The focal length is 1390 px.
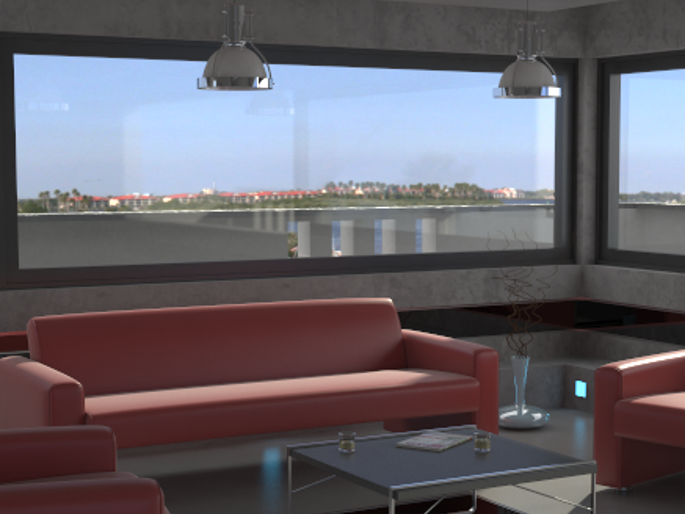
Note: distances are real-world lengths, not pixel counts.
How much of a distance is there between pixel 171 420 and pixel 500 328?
356 cm

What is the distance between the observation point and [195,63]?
8760 mm

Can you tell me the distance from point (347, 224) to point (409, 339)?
125 centimetres

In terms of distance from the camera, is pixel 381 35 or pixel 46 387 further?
pixel 381 35

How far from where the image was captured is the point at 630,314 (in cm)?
964

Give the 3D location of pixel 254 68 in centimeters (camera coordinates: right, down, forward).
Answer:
(-43, -93, 693)

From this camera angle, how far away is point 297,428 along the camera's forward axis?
7.17m

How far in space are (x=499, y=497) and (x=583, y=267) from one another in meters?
3.37

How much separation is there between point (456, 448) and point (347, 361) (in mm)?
2044

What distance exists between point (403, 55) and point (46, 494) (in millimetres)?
5563

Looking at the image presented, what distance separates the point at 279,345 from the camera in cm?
801

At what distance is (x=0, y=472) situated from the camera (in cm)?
532

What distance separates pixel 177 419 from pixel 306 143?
283cm

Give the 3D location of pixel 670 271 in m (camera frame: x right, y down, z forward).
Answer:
(2.24, 0.10, 9.43)

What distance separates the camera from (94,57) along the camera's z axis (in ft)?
27.8

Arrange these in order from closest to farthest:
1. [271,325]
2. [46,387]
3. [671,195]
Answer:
[46,387]
[271,325]
[671,195]

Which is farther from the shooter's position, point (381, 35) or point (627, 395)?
point (381, 35)

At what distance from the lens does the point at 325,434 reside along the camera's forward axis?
874cm

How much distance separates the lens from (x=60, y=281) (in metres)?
8.38

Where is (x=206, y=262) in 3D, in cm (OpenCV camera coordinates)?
(-86, 4, 881)

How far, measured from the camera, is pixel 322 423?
7236 mm

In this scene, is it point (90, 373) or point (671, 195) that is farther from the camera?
point (671, 195)

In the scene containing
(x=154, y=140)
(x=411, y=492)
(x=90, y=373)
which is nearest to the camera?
(x=411, y=492)
